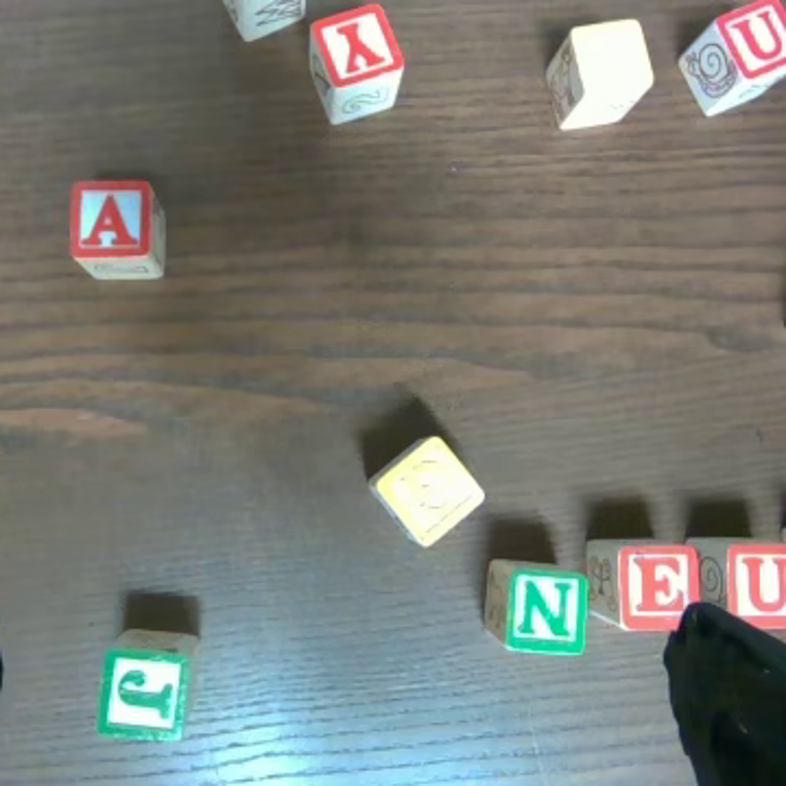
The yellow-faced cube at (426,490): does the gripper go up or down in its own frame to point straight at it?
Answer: down
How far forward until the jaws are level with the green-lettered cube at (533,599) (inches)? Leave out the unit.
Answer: 5.0
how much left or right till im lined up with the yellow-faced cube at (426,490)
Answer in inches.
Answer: 1.4 right
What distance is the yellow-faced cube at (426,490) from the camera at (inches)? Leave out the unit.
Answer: 10.3
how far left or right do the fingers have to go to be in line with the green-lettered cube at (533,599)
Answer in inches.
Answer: 3.0 right
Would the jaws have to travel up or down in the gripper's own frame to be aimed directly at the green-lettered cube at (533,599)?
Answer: down
